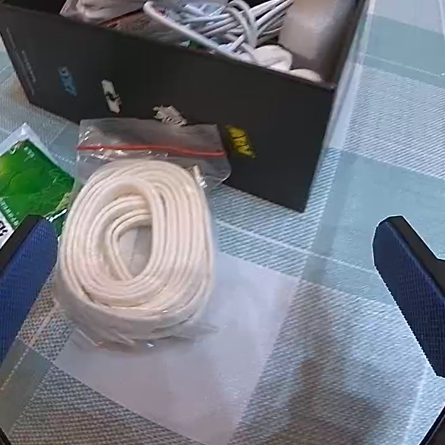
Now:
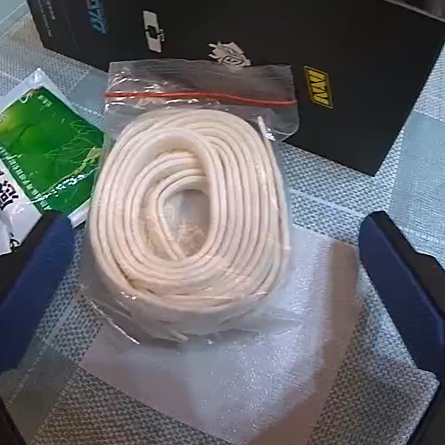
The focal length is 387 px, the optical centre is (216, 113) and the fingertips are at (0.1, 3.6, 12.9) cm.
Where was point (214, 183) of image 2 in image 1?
[156, 220]
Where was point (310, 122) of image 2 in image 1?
[240, 168]
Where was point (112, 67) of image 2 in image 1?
[82, 124]
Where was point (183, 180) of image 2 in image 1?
[134, 218]
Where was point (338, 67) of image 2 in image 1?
[254, 126]
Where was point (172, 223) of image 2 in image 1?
[124, 252]
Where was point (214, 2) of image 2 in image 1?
[152, 75]
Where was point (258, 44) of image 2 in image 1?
[191, 107]
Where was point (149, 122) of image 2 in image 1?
[109, 171]
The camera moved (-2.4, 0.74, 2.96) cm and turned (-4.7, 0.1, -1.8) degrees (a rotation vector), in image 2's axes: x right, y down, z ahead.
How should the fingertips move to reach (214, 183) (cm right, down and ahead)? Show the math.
In image 1: (156, 220)
Lens distortion: small
Without the rotation = (156, 220) rotated by (4.7, -0.1, 1.8) degrees = (154, 185)
Parallax in x = 154 - 214 = -60 px
Pixels from centre = 154 - 216 = -62 px
Depth = (focal length * move right - pixels from centre * move ahead) / parallax = (387 * (-2.4) - (-62) * 2.96) / (-60) = (-928.8 - (-183.52)) / (-60) = -745.28 / (-60) = 12.4 cm
Right of the camera = (x - centre x) * depth / focal length = (214 - 216) * 12.4 / 387 = -0.1 cm
Down from the camera = (y - centre y) * depth / focal length = (183 - 113) * 12.4 / 387 = 2.2 cm
Offset = (right, down, depth) - fingertips = (-0.1, 2.2, 12.4) - (0.1, 3.6, 12.9) = (-0.2, -1.4, -0.5) cm
Would the fingertips close on that exact spot? maybe
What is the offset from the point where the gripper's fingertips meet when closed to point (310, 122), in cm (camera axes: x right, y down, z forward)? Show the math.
In image 1: (240, 168)
Lens distortion: small
Without the rotation = (240, 168) rotated by (4.7, -0.1, 1.8) degrees = (238, 137)
Parallax in x = 238 - 310 = -72 px
Pixels from centre = 238 - 216 = 22 px
Depth = (focal length * move right - pixels from centre * move ahead) / parallax = (387 * (-2.4) - 22 * 2.96) / (-72) = (-928.8 - 65.12) / (-72) = -993.92 / (-72) = 13.8 cm
Right of the camera = (x - centre x) * depth / focal length = (310 - 216) * 13.8 / 387 = 3.4 cm
Down from the camera = (y - centre y) * depth / focal length = (122 - 113) * 13.8 / 387 = 0.3 cm
Offset = (right, down, depth) - fingertips = (3.4, 0.3, 13.8) - (0.1, 3.6, 12.9) = (3.3, -3.3, 0.9) cm
Would the fingertips close on that exact spot? no
